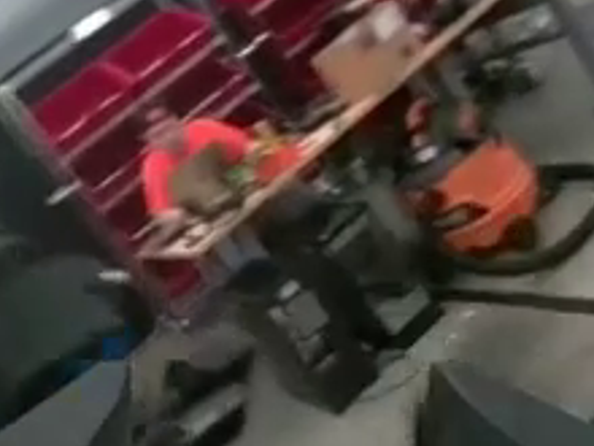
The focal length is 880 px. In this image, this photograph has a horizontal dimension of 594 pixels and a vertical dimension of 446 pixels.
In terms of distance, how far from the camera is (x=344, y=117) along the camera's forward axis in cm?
340.0

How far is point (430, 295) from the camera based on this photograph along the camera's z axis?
3373 millimetres

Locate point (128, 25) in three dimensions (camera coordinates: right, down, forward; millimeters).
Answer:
(-953, -1104, 4836)

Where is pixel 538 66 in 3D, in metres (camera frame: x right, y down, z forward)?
(1.275, -0.838, 4.883)

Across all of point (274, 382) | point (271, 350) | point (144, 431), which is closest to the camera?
point (144, 431)

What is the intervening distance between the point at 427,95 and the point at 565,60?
1595 millimetres

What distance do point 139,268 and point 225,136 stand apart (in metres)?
1.268

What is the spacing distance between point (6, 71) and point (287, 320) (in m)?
2.532

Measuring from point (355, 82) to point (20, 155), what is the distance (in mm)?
2095

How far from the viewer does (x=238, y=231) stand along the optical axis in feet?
11.228

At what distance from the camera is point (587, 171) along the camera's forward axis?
3.546 meters

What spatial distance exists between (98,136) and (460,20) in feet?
6.485

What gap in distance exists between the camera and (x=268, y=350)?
3297mm

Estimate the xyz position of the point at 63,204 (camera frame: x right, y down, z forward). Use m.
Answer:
(-1.291, -0.105, 4.693)

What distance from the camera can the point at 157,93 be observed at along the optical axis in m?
4.662

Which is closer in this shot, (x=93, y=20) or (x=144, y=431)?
(x=144, y=431)

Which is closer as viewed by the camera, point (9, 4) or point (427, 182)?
point (427, 182)

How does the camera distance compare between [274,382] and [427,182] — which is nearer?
[427,182]

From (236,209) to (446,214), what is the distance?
785 millimetres

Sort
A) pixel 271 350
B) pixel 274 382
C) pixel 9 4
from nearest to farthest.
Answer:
pixel 271 350 < pixel 274 382 < pixel 9 4

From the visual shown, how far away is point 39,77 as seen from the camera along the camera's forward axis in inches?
181.33

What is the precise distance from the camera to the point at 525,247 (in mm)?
3315

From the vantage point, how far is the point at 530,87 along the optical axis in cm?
489.3
